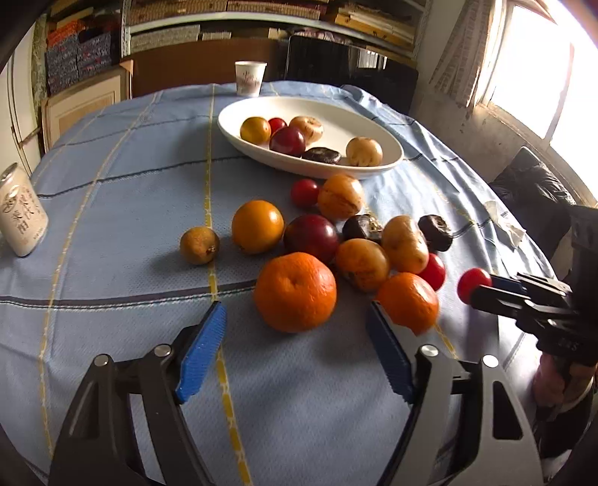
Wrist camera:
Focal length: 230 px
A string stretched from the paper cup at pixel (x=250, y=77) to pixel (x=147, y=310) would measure 492 mm.
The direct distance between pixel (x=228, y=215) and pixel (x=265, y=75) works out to 1255 mm.
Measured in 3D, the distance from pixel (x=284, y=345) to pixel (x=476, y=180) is 474 mm.
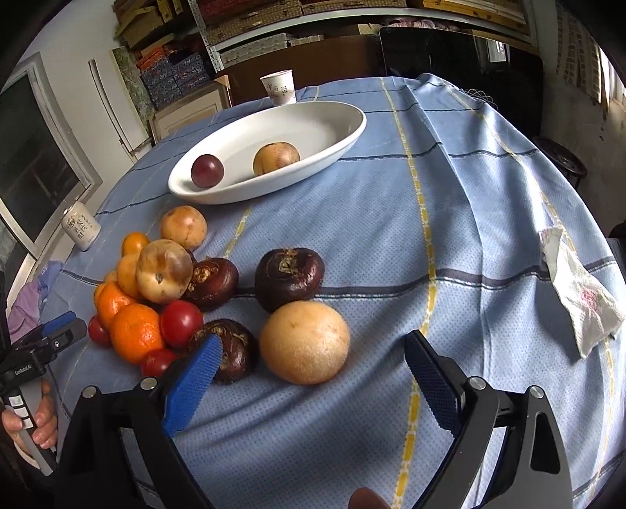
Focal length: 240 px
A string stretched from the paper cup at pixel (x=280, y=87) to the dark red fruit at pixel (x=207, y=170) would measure 327 mm.
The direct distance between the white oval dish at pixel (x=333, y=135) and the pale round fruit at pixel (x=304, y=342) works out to 263 mm.
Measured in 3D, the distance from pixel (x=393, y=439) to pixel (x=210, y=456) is 95 mm.
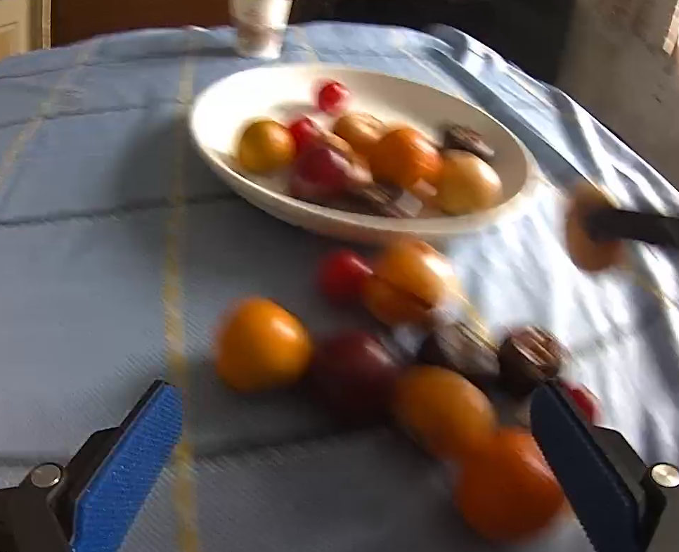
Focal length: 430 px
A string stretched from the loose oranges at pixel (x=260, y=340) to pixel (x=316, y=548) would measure 82 mm.
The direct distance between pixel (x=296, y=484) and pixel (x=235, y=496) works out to 24 mm.
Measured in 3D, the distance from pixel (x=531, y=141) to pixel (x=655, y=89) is 1291 mm.
